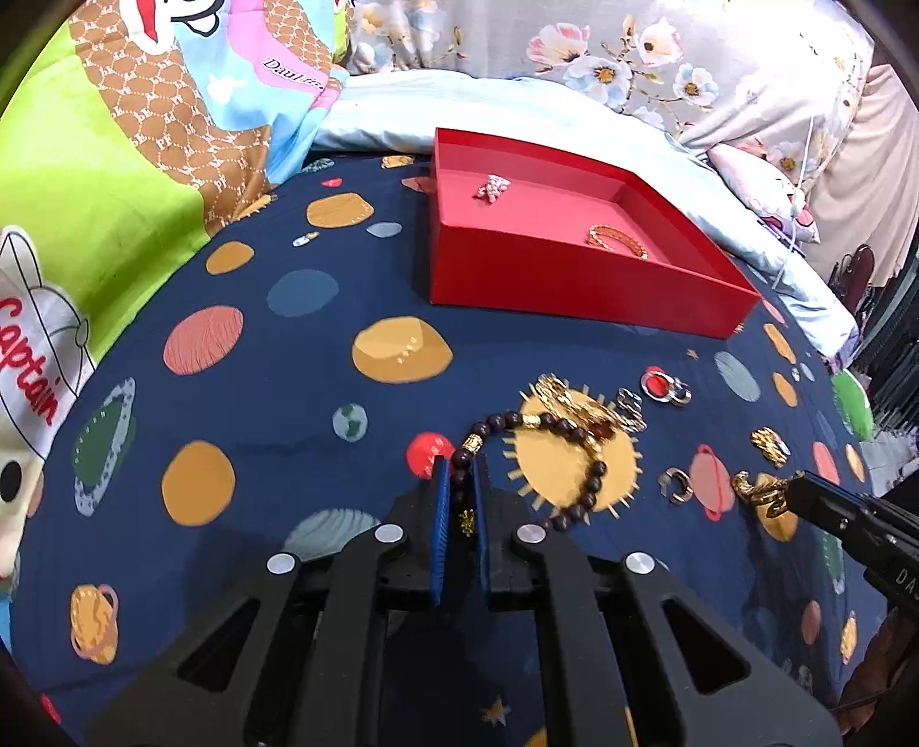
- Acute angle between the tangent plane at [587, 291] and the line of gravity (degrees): 3
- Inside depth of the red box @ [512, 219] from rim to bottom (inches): 2
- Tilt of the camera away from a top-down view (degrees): 40
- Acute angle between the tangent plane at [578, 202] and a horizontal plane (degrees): 3
